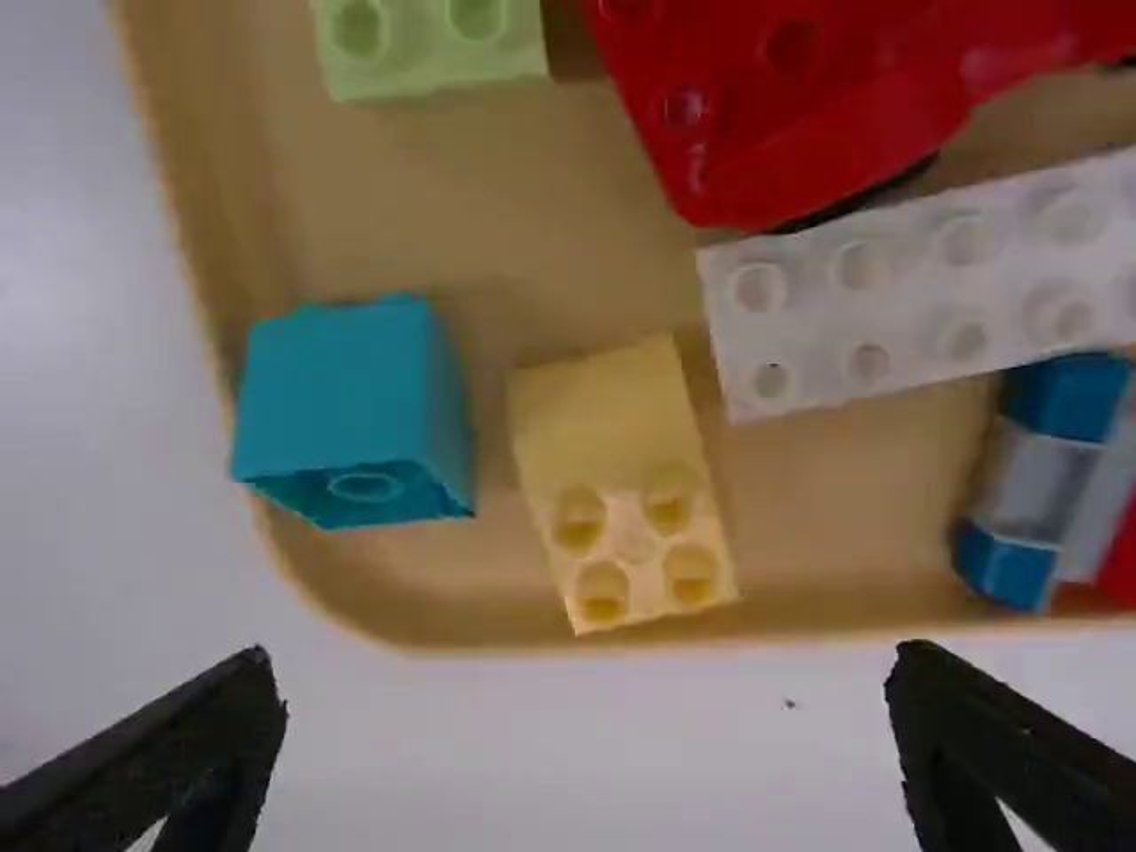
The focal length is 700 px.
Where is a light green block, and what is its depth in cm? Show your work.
Location: (428, 36)
Endpoints: (316, 50), (545, 50)
Apparent span = 545 − 316 = 229 px
Physical span ≈ 3.2 cm
Depth = focal length × physical span / apparent span = 700 × 3.2 / 229 = 9.8 cm
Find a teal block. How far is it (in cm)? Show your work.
Location: (347, 396)
Endpoints: (234, 425), (465, 403)
Apparent span = √((465 − 234)² + (425 − 403)²) = 232 px
Physical span ≈ 3.9 cm
Depth = focal length × physical span / apparent span = 700 × 3.9 / 232 = 11.8 cm
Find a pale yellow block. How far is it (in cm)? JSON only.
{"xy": [631, 481], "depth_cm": 12.0}
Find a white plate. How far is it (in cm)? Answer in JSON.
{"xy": [915, 286], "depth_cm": 10.9}
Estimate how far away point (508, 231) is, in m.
0.121
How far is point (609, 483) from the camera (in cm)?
12.0
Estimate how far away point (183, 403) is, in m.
0.140
